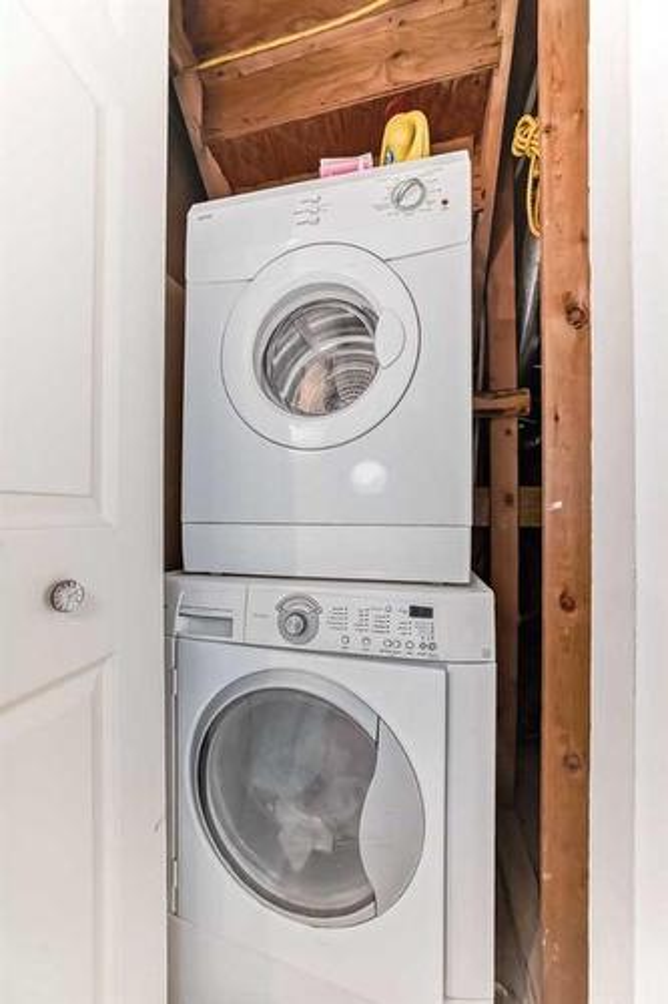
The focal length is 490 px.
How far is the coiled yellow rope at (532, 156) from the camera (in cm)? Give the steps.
Edges: (530, 114), (530, 232)
True size: about 26.7 cm
Size in the image = 232 - 114 = 118 px
Depth = focal length * true size / size in the image = 490 * 26.7 / 118 = 110.9 cm
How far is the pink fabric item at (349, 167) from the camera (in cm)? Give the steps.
Edges: (318, 168), (373, 162)
True size: about 13.0 cm
Size in the image = sqrt((373 - 318)^2 + (168 - 162)^2) = 55 px
Depth = focal length * true size / size in the image = 490 * 13.0 / 55 = 115.8 cm
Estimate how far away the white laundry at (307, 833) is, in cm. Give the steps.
Edges: (296, 803), (296, 873)
True size: about 13.1 cm
Size in the image = 873 - 803 = 70 px
Depth = focal length * true size / size in the image = 490 * 13.1 / 70 = 91.7 cm
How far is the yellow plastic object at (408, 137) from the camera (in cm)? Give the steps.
Edges: (405, 112), (405, 162)
True size: about 11.9 cm
Size in the image = 162 - 112 = 50 px
Depth = focal length * true size / size in the image = 490 * 11.9 / 50 = 116.6 cm
